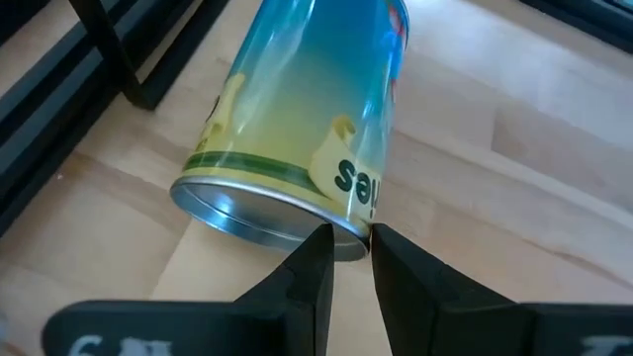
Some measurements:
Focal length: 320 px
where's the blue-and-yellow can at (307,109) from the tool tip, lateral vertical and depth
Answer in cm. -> 1.4 cm to the left; 4.2 cm up; 0.5 cm forward
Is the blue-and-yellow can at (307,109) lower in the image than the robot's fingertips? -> no
